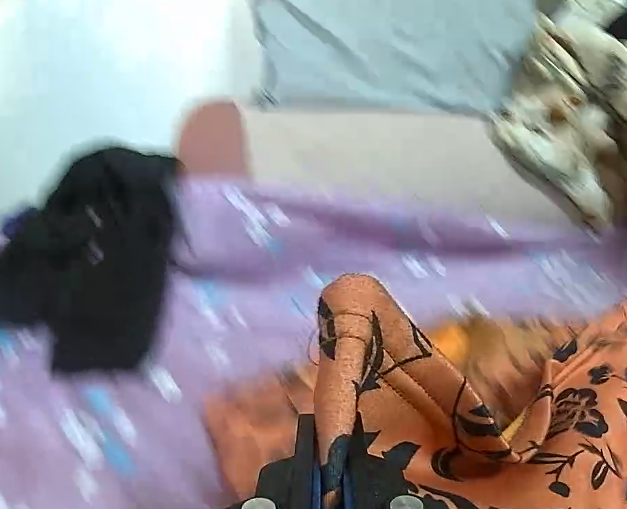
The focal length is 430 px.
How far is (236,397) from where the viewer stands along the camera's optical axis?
34.3cm

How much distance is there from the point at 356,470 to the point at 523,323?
1.495 feet

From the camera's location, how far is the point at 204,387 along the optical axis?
0.378 meters

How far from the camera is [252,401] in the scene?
13.10 inches

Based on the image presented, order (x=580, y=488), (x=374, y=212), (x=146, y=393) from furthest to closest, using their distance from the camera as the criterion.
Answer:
1. (x=374, y=212)
2. (x=146, y=393)
3. (x=580, y=488)

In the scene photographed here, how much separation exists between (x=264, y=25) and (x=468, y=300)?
1.710ft

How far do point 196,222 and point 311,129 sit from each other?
0.216m

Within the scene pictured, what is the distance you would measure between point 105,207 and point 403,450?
54.9 centimetres

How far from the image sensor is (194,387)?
0.378 m

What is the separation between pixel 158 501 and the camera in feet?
0.866

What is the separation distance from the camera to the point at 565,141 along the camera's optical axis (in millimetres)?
658

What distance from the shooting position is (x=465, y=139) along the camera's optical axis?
2.140 feet

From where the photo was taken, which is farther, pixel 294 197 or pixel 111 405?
pixel 294 197

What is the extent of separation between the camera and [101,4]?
23.42 inches

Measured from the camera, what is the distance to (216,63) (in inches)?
27.39

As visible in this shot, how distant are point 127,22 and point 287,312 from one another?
1.948 ft

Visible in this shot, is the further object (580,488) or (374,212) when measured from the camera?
(374,212)

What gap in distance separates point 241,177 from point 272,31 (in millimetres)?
270

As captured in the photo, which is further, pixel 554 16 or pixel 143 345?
pixel 554 16

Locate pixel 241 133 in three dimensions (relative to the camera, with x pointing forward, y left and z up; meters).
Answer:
(0.587, 0.102, 0.176)

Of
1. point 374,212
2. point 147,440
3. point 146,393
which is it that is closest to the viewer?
point 147,440

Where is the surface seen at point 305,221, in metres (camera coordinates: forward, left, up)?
(0.558, 0.011, 0.044)

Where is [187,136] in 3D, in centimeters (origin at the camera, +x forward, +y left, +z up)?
(61.6, 19.1, 18.6)
